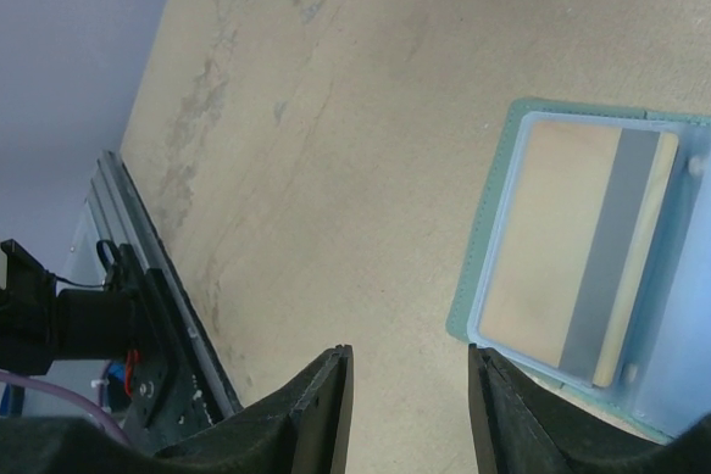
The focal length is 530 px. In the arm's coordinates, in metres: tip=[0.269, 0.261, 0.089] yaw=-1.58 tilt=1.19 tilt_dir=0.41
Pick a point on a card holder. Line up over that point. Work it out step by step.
Card holder: pixel (694, 278)
Where the gripper would land: (556, 370)
Error right in the picture ≈ 0.057 m
Error up in the picture ≈ 0.025 m
Picture right, in the arm's axes = (cos(yaw), sin(yaw)) = (cos(-1.58), sin(-1.58)) = (-0.009, -1.000)
Picture up, in the arm's axes = (-sin(yaw), cos(yaw)) = (1.000, -0.009)
Move = error right × picture right + error up × picture up = 0.057 × (-0.009, -1.000) + 0.025 × (1.000, -0.009) = (0.024, -0.057) m
Goal = tip + move = (0.269, 0.261) + (0.024, -0.057) = (0.293, 0.204) m
Length of the move = √(0.024² + (-0.057)²) = 0.062 m
Lined up already (within 0.02 m)? 0.062 ≥ 0.02, so no
